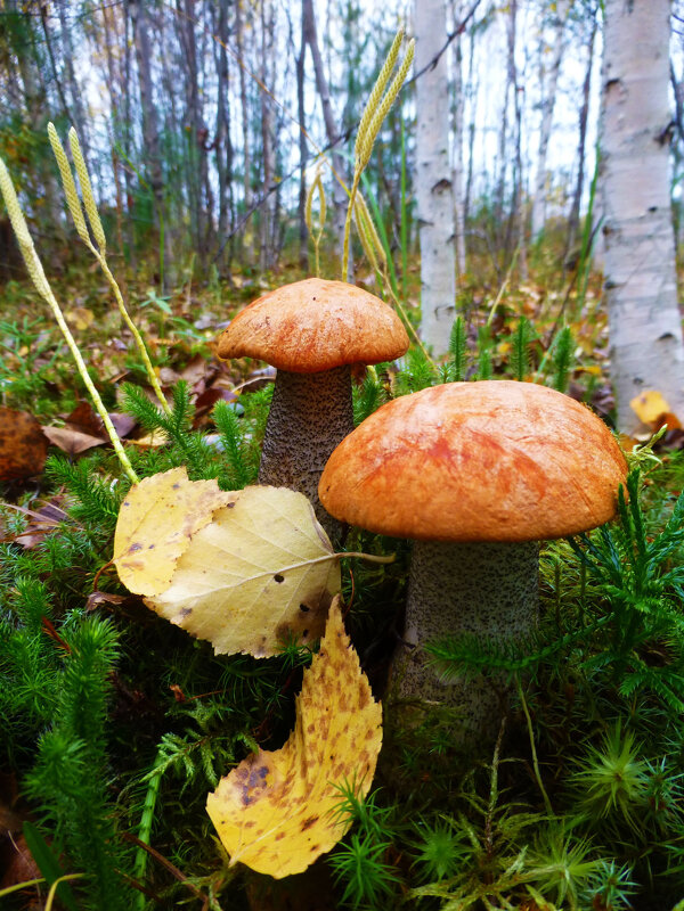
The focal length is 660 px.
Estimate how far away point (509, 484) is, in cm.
13.4
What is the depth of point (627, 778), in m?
0.145
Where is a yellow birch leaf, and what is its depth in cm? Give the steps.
Pixel: (304, 768)
Opposite edges: (252, 868), (339, 599)
Size in pixels = sqrt((339 - 252)^2 + (868 - 599)^2) = 283 px
Real size ≈ 6.5 cm
Distance = focal length * real size / size in pixels = 660 * 6.5 / 283 = 15.2 cm
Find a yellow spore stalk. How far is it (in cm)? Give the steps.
Pixel: (96, 235)
Opposite edges: (50, 123), (167, 412)
Size in pixels = sqrt((167 - 50)^2 + (412 - 123)^2) = 312 px
Real size ≈ 9.6 cm
Distance = focal length * real size / size in pixels = 660 * 9.6 / 312 = 20.3 cm
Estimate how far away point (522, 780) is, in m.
0.168
